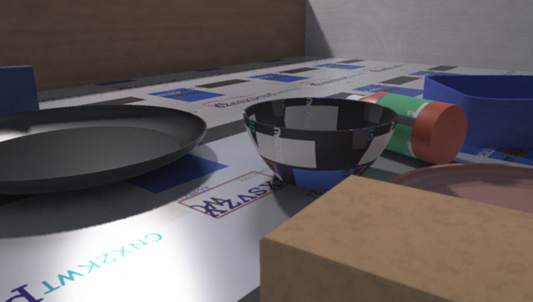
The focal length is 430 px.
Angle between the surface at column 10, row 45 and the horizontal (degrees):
90
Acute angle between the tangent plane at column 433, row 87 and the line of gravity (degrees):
0
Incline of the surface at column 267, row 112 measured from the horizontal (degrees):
75
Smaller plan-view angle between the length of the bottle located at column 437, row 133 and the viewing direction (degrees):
35
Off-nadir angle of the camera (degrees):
72
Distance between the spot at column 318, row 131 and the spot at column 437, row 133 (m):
0.104
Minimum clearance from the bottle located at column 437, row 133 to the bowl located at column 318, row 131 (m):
0.017
